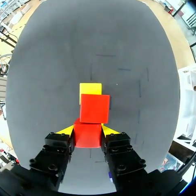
The real-world width of the placed red cube near (95, 108) is close to 2.8 centimetres.
Along the camera's viewing axis, the yellow cubes near (90, 87) is 11.7 centimetres out.
Between the yellow cubes near (90, 87) and the placed red cube near (95, 108), the distance is 4.0 centimetres.
The depth of the placed red cube near (95, 108) is 8.4 centimetres.
